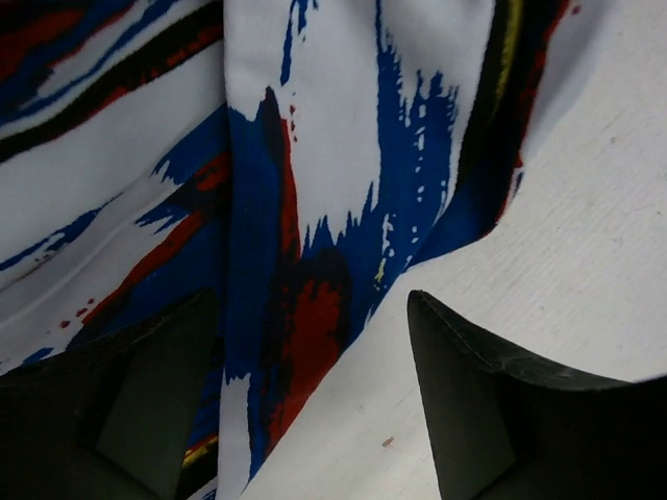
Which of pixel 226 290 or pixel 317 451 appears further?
pixel 317 451

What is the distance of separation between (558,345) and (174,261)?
204 millimetres

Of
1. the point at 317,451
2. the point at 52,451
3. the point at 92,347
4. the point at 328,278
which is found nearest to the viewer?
the point at 52,451

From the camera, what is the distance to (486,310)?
8.02 inches

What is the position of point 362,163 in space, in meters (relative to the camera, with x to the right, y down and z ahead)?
(0.013, -0.033, 0.149)

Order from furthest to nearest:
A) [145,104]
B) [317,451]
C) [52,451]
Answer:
[317,451] > [145,104] > [52,451]

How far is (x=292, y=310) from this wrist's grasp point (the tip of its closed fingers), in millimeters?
14

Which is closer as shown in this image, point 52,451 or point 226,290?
point 52,451

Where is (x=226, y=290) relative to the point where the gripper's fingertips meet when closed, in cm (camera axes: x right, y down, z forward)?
(-3.2, -0.3, 0.7)

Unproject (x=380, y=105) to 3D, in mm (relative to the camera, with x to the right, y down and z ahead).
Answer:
(20, -53, 147)

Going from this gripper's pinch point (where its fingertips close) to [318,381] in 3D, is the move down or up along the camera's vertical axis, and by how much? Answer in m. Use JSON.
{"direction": "down", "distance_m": 0.039}

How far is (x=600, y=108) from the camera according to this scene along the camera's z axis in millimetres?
187

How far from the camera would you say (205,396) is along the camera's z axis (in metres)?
0.17

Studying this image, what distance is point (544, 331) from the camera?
0.716 ft

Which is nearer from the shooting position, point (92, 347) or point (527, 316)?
point (92, 347)

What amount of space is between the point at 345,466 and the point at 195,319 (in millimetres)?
132

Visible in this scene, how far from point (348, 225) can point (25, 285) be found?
11.7 centimetres

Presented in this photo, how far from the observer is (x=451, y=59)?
5.67 inches

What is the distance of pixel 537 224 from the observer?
19.6cm

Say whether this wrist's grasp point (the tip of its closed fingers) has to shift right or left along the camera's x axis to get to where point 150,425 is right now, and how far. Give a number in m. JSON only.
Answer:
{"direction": "left", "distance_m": 0.036}

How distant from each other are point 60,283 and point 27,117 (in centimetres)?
5.7

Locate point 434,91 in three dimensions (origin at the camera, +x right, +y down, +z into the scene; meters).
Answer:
(0.039, -0.059, 0.148)

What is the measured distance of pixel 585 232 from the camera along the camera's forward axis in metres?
0.21

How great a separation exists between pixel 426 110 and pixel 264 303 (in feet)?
0.31

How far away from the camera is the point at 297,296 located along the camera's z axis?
0.16m

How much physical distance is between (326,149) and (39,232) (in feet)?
0.34

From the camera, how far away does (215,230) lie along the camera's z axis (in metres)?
0.15
